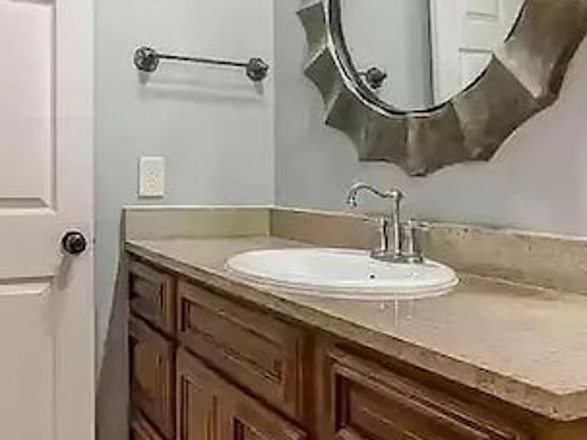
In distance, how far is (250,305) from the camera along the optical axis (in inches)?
53.1

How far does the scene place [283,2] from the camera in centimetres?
231

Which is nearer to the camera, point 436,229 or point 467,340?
point 467,340

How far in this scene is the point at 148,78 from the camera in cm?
217

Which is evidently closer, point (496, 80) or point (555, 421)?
point (555, 421)

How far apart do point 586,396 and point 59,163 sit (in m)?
1.52

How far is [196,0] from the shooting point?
2.24 metres

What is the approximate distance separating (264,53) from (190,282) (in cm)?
101

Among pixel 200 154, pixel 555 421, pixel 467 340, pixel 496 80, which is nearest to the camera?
pixel 555 421

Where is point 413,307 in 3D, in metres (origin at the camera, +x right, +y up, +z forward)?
(0.19, -0.14, 1.17)

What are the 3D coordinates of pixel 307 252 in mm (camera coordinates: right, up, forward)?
(29, -81, 1795)

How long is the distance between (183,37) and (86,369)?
1.06 meters

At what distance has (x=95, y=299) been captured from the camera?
82.6 inches

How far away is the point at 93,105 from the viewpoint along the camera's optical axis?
2029 mm

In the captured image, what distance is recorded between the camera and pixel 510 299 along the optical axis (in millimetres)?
1291

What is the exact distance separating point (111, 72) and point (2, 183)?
1.65 ft

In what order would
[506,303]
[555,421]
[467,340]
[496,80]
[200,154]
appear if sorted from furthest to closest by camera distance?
[200,154], [496,80], [506,303], [467,340], [555,421]

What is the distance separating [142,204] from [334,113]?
0.65 metres

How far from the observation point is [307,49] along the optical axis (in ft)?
7.11

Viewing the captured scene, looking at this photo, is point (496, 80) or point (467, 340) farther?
point (496, 80)

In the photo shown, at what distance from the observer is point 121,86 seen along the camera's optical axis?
213cm

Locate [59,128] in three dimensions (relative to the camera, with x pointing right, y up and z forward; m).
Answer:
(-0.65, 0.25, 1.90)

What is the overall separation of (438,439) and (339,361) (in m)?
0.23
